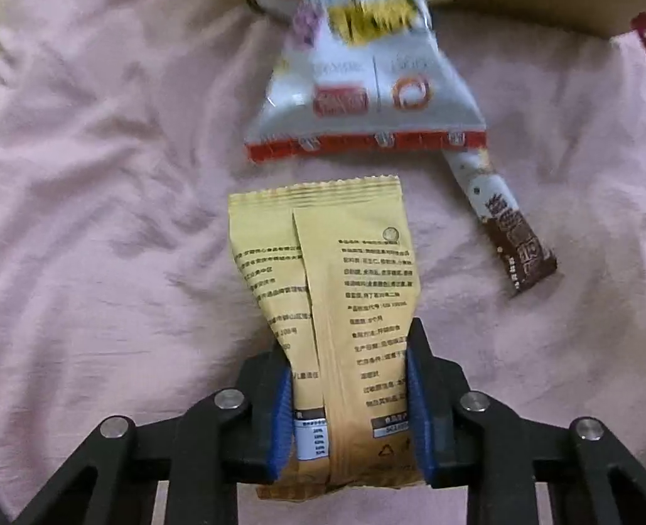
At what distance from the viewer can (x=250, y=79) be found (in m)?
0.17

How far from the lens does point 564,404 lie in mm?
151

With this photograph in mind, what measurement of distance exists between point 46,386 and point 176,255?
91 millimetres

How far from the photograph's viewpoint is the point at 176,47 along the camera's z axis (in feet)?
0.56

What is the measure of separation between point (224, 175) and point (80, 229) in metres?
0.08

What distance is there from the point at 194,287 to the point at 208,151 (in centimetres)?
6.3

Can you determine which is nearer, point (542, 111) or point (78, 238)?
point (78, 238)

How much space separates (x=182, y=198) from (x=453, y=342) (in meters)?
0.14

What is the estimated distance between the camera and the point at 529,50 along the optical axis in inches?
7.43

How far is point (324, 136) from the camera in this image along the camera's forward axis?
6.15 inches

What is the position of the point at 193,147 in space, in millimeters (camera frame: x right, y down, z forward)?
(-62, -53, 169)

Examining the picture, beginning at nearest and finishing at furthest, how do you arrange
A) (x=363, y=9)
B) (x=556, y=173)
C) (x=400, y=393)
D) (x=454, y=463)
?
1. (x=454, y=463)
2. (x=400, y=393)
3. (x=363, y=9)
4. (x=556, y=173)

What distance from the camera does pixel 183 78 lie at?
0.17m

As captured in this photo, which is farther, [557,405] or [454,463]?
[557,405]

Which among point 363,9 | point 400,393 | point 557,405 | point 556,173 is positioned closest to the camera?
point 400,393

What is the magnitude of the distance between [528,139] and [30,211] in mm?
265

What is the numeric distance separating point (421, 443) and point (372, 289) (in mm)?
47

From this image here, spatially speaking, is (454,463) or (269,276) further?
(269,276)

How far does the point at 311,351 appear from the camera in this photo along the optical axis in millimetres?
99

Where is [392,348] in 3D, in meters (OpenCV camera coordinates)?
(0.019, 0.023, 0.103)

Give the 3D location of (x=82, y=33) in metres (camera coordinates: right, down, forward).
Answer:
(-0.143, -0.127, 0.163)

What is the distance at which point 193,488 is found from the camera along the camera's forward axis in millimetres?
55

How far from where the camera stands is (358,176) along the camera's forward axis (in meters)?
0.17
